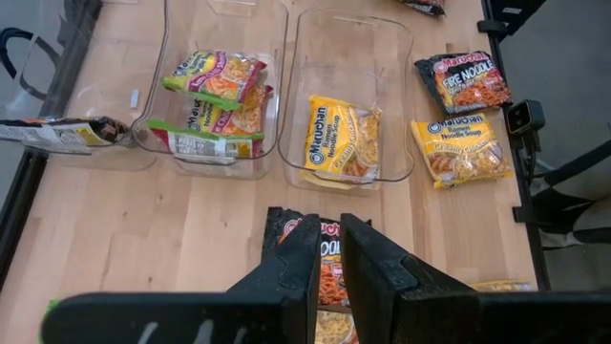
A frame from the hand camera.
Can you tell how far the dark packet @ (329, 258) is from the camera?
Close to 40.0 cm.
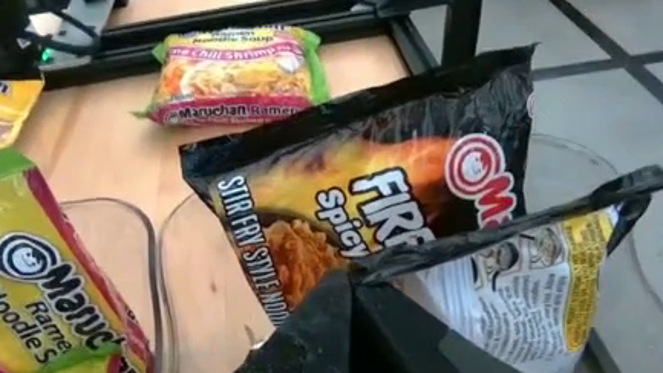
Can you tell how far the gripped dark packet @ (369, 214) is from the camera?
Close to 17.5 cm.
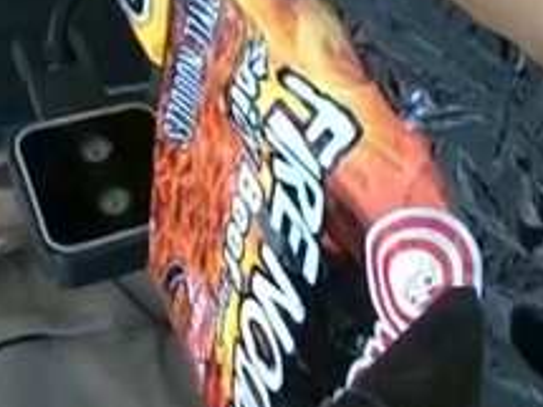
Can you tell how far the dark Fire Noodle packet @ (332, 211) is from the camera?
Close to 15.0 cm.
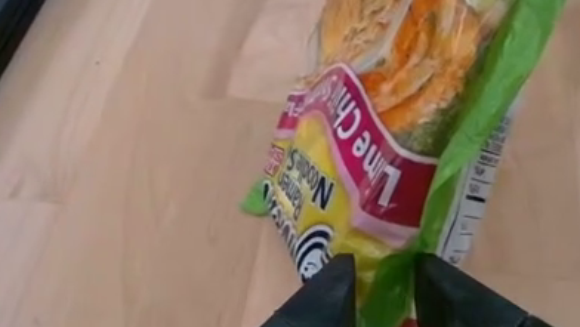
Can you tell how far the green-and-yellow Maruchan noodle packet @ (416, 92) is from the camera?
Close to 10.1 cm.
